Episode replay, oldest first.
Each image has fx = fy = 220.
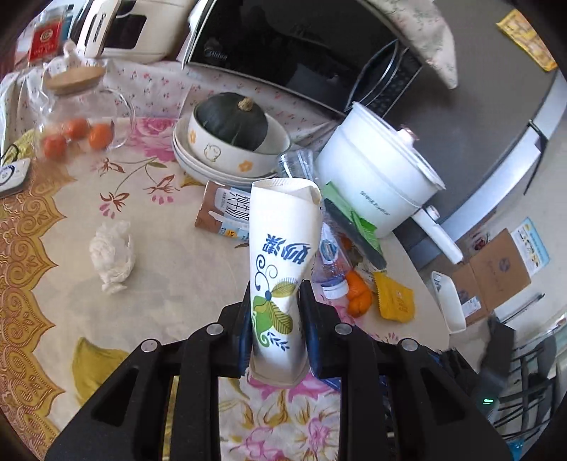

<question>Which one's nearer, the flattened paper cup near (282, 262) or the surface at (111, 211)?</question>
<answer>The flattened paper cup near (282, 262), by the look of it.</answer>
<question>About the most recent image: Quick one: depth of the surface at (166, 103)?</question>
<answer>314 millimetres or so.</answer>
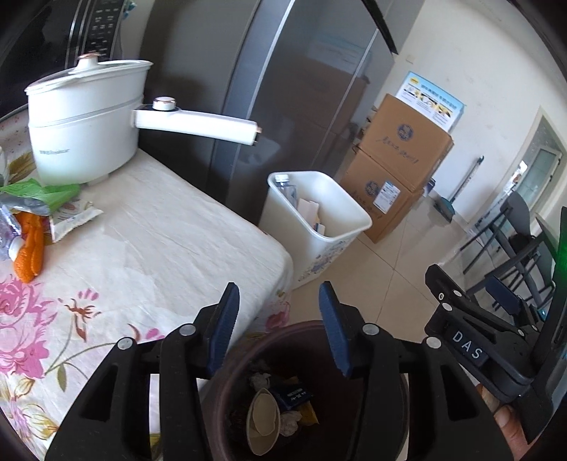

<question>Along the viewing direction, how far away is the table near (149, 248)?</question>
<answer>Approximately 222 millimetres.</answer>
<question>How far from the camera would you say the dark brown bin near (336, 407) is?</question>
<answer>The dark brown bin near (336, 407) sits about 321 millimetres away.</answer>
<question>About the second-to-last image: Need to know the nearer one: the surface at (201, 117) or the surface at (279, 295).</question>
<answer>Should be the surface at (279, 295).</answer>
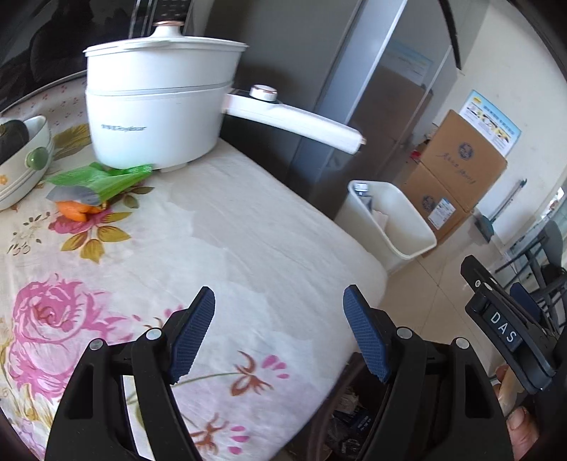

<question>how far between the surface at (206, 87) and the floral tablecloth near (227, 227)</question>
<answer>171 millimetres or so.</answer>
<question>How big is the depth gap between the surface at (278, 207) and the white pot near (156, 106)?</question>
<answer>Just about 104 millimetres.</answer>
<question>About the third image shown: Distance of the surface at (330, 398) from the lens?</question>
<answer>Close to 168 millimetres.</answer>
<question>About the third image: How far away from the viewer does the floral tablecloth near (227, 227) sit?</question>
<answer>It's roughly 238 millimetres from the lens.</answer>
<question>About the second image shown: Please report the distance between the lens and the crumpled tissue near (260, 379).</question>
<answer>Depth: 384 millimetres.</answer>
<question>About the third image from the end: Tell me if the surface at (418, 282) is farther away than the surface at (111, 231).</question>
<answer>yep</answer>
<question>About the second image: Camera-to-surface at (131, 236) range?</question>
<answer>Its depth is about 222 millimetres.</answer>
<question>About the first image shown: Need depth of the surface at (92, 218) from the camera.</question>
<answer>It's about 179 millimetres away.</answer>
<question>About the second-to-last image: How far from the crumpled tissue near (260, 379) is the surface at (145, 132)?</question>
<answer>About 782 millimetres.</answer>
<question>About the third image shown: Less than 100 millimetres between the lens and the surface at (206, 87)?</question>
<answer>nope</answer>
